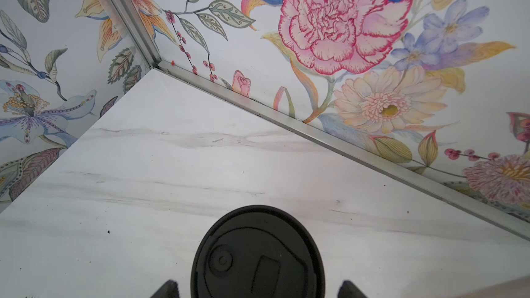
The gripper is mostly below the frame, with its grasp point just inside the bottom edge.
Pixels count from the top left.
Distance from the fingertips to the lid: 3.0 cm.
